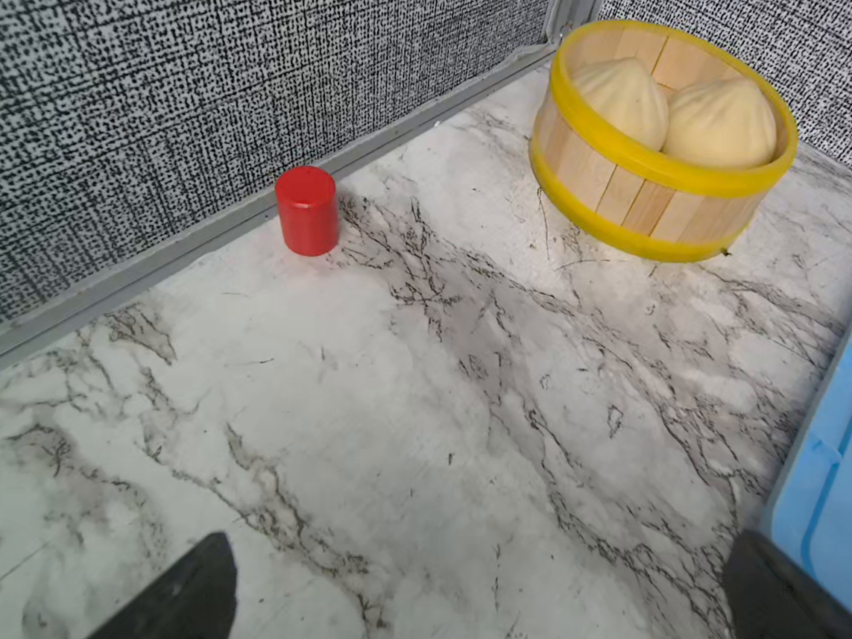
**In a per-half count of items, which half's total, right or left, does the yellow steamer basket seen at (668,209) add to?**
Right

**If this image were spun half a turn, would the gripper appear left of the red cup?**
Yes

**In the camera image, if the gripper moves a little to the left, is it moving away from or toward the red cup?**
Toward

